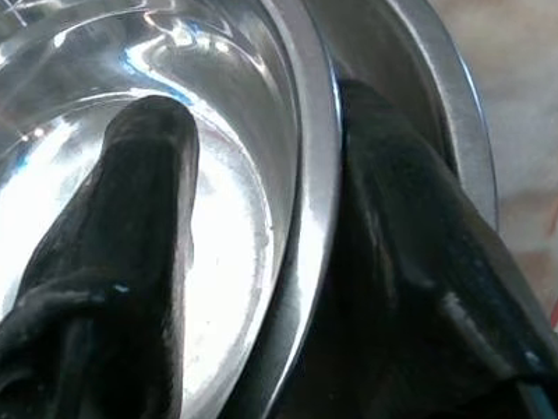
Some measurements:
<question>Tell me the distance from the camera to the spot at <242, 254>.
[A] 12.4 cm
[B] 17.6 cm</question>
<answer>[A]</answer>
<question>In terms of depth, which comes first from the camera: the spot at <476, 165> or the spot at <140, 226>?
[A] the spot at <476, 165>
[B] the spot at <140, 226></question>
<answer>[B]</answer>
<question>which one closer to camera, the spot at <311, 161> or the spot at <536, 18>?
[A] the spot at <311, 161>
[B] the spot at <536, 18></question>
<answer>[A]</answer>
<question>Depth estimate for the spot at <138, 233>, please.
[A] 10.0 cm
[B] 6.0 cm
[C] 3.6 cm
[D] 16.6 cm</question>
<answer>[B]</answer>
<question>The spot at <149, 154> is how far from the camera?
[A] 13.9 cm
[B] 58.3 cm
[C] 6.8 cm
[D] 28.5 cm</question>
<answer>[C]</answer>
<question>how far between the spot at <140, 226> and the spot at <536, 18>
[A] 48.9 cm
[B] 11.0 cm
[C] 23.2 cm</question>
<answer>[B]</answer>
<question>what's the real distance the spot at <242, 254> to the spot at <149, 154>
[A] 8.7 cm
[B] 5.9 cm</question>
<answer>[B]</answer>
